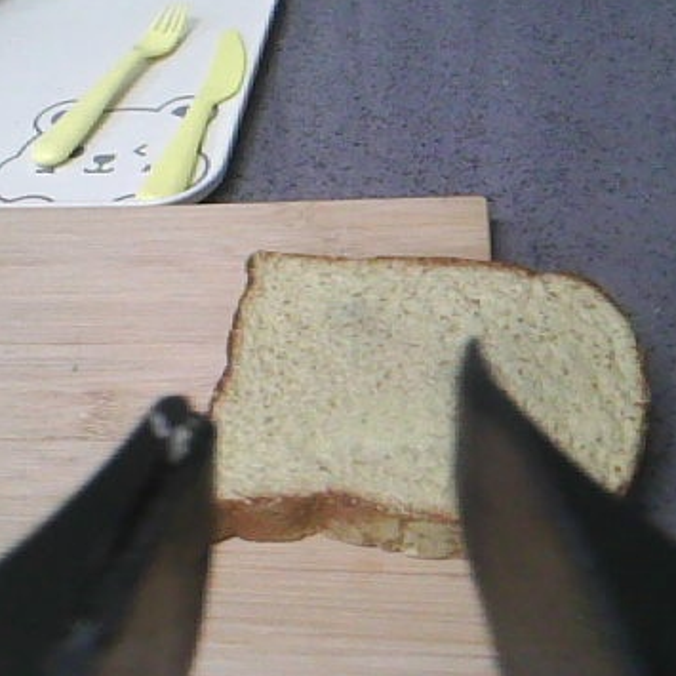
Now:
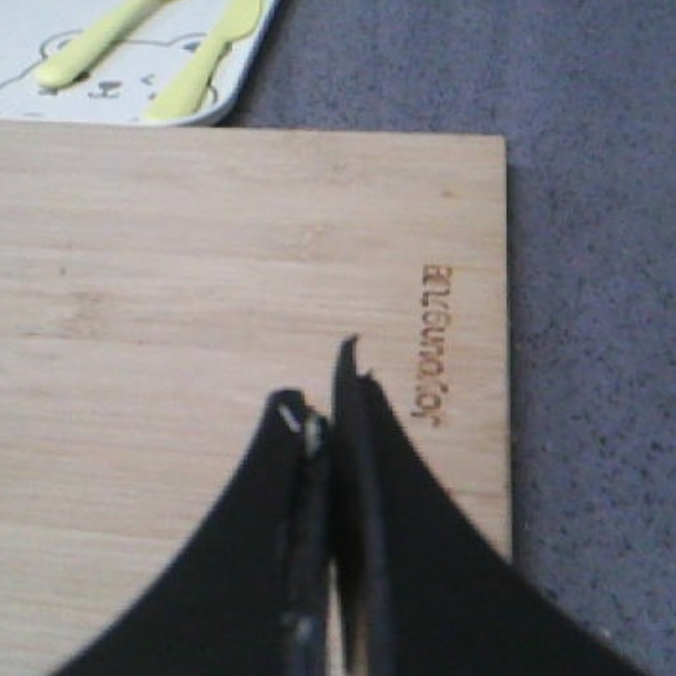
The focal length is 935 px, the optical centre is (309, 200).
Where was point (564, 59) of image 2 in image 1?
[540, 100]
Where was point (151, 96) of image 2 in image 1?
[145, 168]
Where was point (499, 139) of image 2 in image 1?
[481, 199]
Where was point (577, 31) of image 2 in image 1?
[552, 68]
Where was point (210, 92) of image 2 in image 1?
[201, 160]
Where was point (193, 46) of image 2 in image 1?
[182, 111]
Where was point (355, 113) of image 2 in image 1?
[342, 172]
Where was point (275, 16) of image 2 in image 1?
[258, 70]
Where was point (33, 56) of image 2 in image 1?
[28, 131]
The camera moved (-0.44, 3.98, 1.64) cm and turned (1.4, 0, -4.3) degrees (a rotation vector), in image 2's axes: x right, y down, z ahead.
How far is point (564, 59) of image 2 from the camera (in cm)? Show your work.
Match in image 1: (540, 100)
Lens distortion: small
Corrected for the turn = (540, 100) rotated by (-1.4, 0, 4.3) degrees = (545, 141)
Disparity in y = 141 - 59 = 82 px
Pixels from centre = 141 - 200 = -59 px
Depth = (focal length * move down - pixels from centre * move ahead) / disparity = (935 * 3.98 - (-59) * 1.64) / 82 = (3721.3 - (-96.76)) / 82 = 3818.06 / 82 = 46.6 cm
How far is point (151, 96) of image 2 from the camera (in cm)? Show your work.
Match in image 1: (145, 168)
Lens distortion: small
Corrected for the turn = (145, 168) rotated by (-1.4, 0, 4.3) degrees = (147, 179)
Disparity in y = 179 - 96 = 83 px
Pixels from centre = 179 - 200 = -21 px
Depth = (focal length * move down - pixels from centre * move ahead) / disparity = (935 * 3.98 - (-21) * 1.64) / 83 = (3721.3 - (-34.44)) / 83 = 3755.74 / 83 = 45.2 cm
